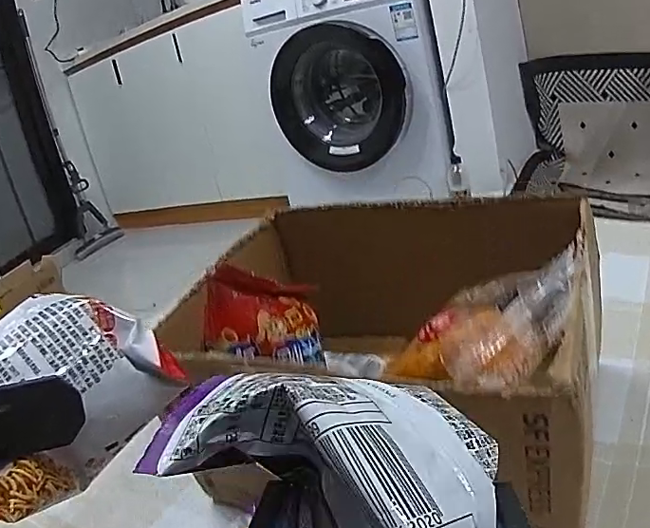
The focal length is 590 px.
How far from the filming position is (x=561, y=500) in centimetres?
19.4

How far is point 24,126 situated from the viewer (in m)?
2.750

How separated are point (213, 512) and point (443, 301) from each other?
7.59 inches

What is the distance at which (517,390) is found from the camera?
0.178 metres

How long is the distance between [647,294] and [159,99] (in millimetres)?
2531

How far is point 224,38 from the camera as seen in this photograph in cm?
223.7

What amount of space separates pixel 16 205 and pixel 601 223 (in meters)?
2.971

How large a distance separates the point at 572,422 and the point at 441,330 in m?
0.055

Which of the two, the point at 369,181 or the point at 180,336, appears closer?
the point at 180,336

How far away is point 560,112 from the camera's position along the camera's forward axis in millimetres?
2141

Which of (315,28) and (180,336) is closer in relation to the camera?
(180,336)

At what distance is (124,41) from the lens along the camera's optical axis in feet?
8.323

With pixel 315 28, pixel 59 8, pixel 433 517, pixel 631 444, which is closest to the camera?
pixel 433 517

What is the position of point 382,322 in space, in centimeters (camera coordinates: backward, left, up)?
(-39.4, -3.9, -4.0)

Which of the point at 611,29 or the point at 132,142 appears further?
the point at 132,142

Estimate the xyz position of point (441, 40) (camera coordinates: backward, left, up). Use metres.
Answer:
(-1.868, -0.377, 0.777)

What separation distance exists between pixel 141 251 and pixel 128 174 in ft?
1.594

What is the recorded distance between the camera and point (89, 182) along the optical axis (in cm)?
304.6

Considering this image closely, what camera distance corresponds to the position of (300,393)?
103mm

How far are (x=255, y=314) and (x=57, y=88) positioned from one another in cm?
307.0

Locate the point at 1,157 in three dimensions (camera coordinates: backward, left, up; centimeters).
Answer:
(-267.7, 169.2, 61.2)

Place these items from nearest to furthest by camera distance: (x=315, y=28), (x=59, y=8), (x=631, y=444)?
(x=631, y=444)
(x=315, y=28)
(x=59, y=8)

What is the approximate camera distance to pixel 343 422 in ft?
0.322
